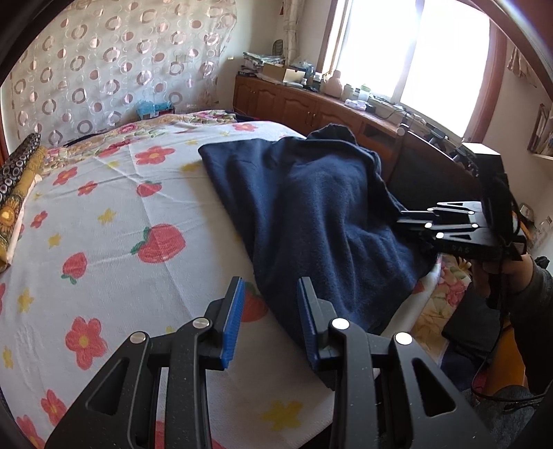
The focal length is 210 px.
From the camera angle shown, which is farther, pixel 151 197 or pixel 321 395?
pixel 151 197

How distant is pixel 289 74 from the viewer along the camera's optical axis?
132.4 centimetres

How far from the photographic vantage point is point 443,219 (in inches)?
8.03

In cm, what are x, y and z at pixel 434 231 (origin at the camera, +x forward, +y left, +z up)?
(19.0, -18.6, 0.2)

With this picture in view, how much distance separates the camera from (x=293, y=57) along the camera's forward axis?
1456 millimetres

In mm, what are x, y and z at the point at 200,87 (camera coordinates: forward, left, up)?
(1546, 650, 1334)

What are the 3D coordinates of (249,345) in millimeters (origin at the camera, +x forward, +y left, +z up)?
(128, 15, -76)

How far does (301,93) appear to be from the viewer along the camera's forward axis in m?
1.27

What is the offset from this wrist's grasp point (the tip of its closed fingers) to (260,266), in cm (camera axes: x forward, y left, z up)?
(3.5, 0.8, 0.8)

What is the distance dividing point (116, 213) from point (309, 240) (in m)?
0.20

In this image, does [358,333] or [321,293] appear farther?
[321,293]

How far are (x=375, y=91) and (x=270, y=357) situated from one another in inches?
70.45

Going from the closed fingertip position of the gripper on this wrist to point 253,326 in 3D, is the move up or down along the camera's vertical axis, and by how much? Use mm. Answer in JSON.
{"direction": "down", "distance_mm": 31}

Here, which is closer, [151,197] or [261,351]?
[261,351]

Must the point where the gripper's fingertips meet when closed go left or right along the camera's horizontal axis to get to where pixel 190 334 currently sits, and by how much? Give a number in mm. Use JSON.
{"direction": "left", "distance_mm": 30}

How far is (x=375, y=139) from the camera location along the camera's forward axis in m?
1.05

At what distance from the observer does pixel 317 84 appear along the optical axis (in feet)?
4.59

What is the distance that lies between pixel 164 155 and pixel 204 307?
0.794ft

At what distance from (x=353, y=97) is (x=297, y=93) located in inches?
16.32

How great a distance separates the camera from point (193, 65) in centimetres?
135.2

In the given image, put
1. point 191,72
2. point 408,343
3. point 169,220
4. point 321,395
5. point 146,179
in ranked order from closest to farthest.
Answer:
point 408,343, point 321,395, point 169,220, point 146,179, point 191,72

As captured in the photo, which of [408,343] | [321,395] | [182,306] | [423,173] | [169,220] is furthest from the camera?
[423,173]

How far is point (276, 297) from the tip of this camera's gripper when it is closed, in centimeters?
2.2

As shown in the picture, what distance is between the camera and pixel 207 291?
15.2cm

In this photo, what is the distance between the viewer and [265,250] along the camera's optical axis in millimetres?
175

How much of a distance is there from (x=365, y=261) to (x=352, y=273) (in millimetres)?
26

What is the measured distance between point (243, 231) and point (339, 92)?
159.8 cm
